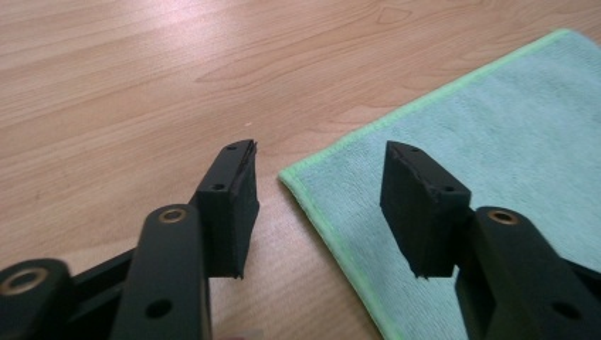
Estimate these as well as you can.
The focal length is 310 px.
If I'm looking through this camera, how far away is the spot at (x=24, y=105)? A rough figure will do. 6 in.
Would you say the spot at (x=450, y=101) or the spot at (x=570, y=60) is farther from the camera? The spot at (x=570, y=60).
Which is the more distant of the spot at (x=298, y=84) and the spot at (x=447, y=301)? The spot at (x=298, y=84).
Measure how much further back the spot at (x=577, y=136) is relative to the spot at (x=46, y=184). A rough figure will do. 2 in.
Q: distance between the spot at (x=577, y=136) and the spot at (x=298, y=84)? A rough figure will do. 6 in.
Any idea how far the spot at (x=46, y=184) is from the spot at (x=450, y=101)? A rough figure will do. 8 in.
